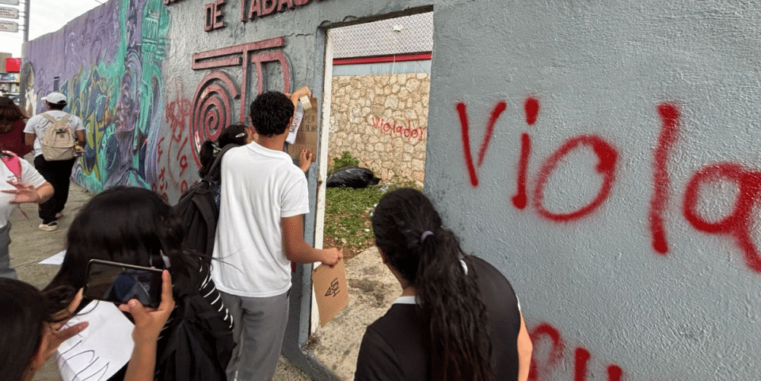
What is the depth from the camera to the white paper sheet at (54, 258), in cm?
144.0
